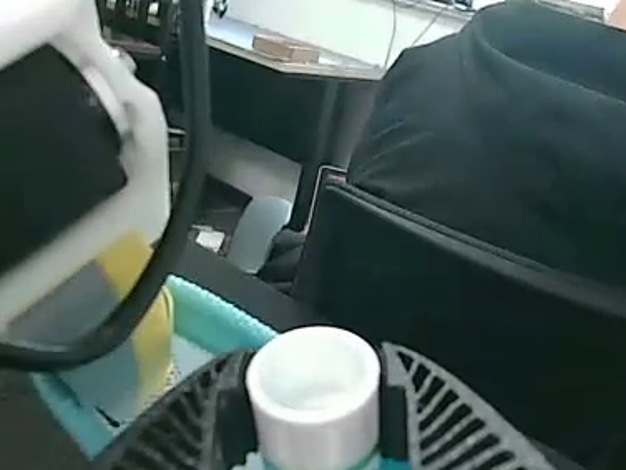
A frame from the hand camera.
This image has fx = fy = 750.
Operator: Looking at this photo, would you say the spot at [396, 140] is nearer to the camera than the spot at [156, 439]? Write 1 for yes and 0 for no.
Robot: 0
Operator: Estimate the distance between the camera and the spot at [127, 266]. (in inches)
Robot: about 5.9 inches
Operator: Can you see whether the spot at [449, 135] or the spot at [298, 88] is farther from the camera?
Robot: the spot at [298, 88]
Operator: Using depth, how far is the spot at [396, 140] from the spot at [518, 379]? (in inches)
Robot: about 8.8 inches
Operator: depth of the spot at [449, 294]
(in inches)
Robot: about 22.3 inches
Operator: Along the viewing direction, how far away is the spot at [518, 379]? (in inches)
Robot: about 23.4 inches
